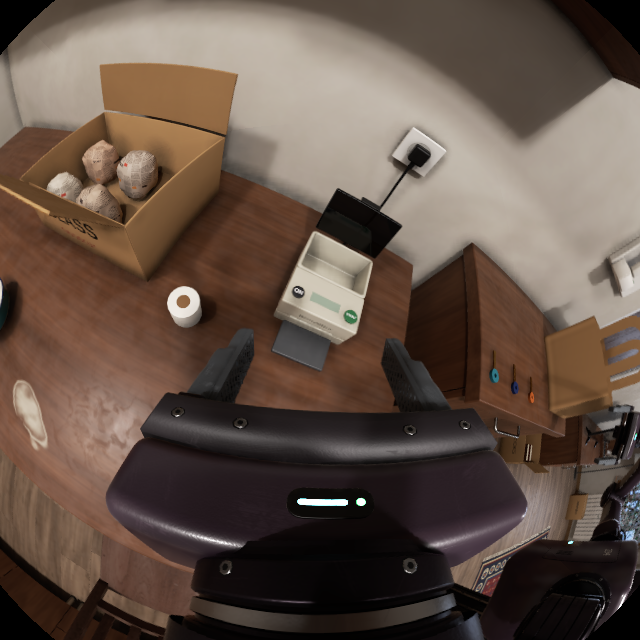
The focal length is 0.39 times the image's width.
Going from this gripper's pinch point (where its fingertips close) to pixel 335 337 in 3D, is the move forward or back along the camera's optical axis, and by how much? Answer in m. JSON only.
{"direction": "forward", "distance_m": 0.301}

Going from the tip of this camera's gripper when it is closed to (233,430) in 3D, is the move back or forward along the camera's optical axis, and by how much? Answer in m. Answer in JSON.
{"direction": "back", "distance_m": 0.100}

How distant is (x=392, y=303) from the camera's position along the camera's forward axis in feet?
1.922

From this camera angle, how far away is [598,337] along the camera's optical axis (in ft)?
1.265

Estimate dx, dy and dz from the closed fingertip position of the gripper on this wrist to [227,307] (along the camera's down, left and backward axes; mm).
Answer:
(-41, 169, -273)

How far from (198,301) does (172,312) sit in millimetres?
47

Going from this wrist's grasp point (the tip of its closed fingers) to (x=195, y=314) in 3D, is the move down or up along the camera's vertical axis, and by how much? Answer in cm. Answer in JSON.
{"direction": "up", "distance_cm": 2.7}

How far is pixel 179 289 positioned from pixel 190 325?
6.6 cm

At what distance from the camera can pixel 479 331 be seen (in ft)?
1.441

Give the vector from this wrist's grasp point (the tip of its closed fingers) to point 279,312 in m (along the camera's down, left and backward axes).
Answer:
(-0.031, 0.071, -0.278)

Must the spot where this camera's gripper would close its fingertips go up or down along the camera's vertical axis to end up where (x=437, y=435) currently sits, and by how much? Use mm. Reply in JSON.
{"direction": "down", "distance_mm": 17}

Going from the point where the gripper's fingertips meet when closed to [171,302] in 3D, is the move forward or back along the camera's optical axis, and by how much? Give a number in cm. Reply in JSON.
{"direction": "forward", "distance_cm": 18.9}

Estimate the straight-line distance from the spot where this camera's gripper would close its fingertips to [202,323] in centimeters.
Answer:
32.2

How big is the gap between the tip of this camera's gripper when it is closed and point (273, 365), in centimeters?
28.8

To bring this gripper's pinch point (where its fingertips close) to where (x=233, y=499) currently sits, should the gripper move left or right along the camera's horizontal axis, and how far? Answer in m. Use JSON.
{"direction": "left", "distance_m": 0.018}

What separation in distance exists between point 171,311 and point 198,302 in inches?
1.86

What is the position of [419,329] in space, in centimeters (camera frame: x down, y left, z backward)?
(2.7, -28.5, -67.8)

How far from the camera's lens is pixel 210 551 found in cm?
3.2

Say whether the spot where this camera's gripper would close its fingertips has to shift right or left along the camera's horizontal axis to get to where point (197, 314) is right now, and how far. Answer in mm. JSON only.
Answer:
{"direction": "left", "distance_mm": 202}

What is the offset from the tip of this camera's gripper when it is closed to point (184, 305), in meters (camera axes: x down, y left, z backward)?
(-0.041, 0.215, -0.196)
